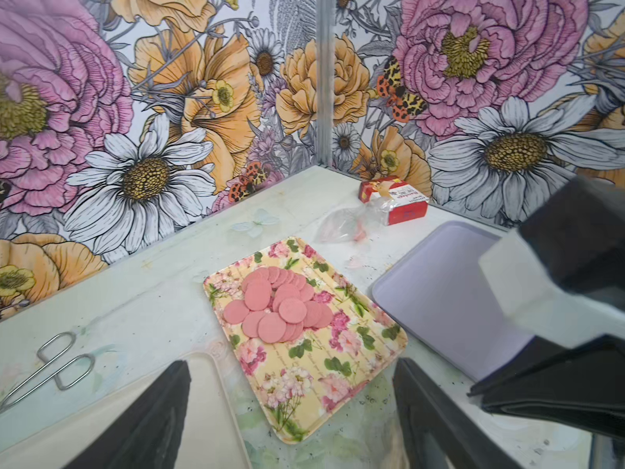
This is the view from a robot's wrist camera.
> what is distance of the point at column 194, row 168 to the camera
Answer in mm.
624 mm
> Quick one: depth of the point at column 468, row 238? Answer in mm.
570 mm
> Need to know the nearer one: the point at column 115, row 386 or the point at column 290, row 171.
the point at column 115, row 386
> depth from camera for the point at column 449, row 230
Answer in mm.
589 mm
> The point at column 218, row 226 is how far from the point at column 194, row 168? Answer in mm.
145 mm
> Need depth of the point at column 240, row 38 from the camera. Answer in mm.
594 mm
